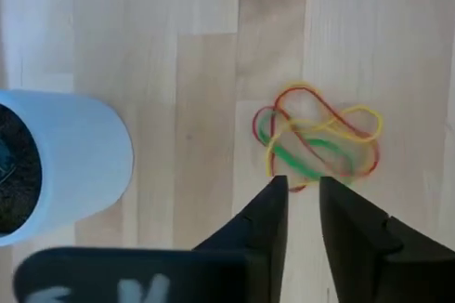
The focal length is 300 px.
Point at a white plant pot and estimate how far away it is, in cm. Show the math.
Location: (76, 127)
Opposite edges: (50, 93), (50, 229)
Size in pixels = 229 − 93 = 136 px
Actual size ≈ 9.0 cm
Distance = focal length × actual size ÷ size in pixels = 300 × 9.0 ÷ 136 = 19.9 cm
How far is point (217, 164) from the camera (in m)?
0.224
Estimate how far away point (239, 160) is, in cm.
22.0
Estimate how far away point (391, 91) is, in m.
0.194
